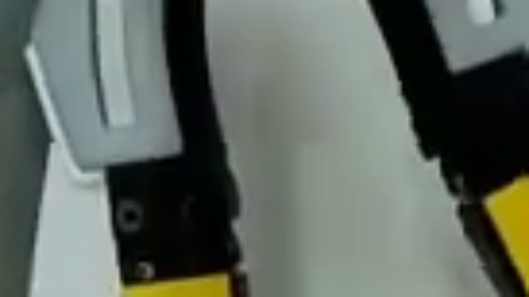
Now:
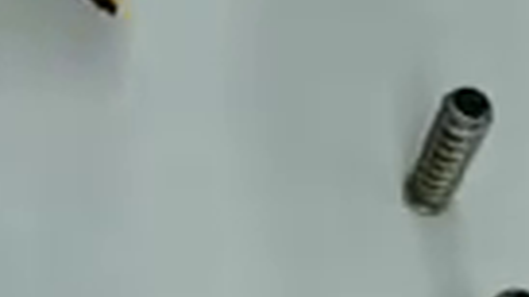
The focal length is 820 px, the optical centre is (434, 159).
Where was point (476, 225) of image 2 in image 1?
out of view
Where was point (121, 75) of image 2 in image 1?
out of view
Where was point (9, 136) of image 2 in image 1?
out of view
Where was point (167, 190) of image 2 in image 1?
out of view
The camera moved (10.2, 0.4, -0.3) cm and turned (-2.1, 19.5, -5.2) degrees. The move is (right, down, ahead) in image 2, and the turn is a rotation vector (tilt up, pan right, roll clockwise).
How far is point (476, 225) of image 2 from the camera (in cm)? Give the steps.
Same point in image 1: out of view, so can't triangulate
Estimated depth ≈ 27.9 cm
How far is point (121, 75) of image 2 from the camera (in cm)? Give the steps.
Same point in image 1: out of view, so can't triangulate
Estimated depth ≈ 27.2 cm
